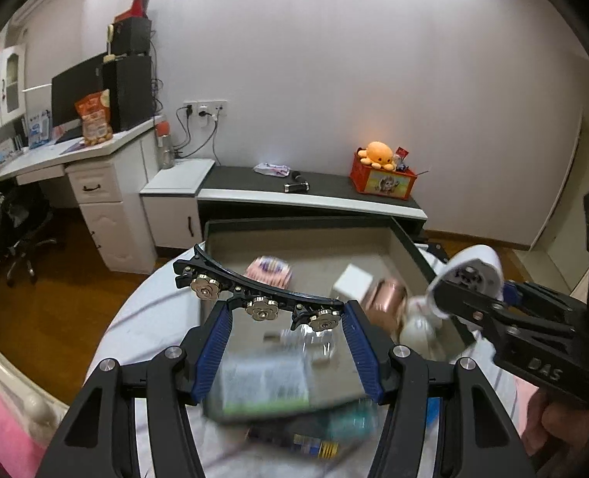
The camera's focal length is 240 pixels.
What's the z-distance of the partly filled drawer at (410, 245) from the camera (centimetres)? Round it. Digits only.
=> 32
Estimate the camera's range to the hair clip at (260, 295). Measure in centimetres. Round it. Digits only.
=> 11
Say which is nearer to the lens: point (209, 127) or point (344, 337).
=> point (344, 337)
